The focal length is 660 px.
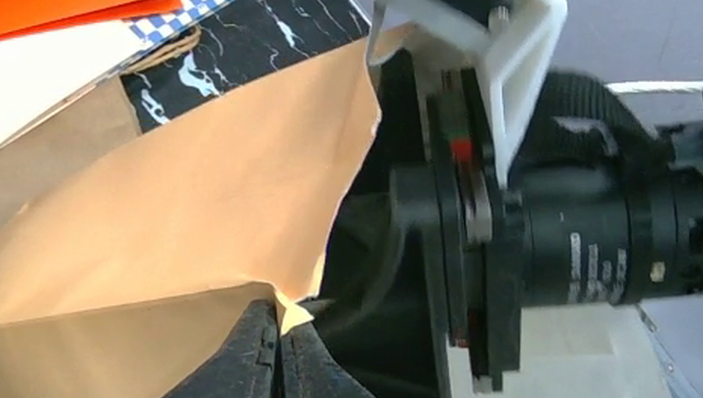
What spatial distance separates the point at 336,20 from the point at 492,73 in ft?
1.720

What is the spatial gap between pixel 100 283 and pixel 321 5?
0.538 m

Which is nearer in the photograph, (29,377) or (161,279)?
(161,279)

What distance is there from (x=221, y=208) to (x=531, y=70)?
8.9cm

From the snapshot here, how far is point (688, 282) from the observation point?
0.203 meters

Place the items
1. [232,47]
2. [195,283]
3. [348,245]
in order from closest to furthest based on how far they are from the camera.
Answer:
[195,283] < [348,245] < [232,47]

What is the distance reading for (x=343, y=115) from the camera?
0.585 ft

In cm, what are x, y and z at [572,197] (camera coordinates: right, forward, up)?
(6.4, 19.8, 0.0)

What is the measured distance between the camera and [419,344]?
0.649 ft

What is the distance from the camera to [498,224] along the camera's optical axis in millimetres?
179

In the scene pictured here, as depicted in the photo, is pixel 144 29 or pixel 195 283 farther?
pixel 144 29

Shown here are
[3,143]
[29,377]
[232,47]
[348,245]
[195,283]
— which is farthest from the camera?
[232,47]

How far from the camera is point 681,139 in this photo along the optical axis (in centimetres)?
20.2

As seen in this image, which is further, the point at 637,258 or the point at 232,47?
the point at 232,47

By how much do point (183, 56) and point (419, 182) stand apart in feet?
1.335

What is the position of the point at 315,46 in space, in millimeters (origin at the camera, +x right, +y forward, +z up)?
(-37, 641, 147)

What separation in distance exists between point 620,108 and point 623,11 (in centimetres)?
47.1

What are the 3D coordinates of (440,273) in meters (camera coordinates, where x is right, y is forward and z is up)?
(0.023, 0.177, -0.020)

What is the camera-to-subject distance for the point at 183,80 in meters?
0.523

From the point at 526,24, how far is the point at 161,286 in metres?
0.113

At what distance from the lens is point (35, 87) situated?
384 millimetres

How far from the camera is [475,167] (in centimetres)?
18.1

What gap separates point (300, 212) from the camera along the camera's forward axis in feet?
0.520
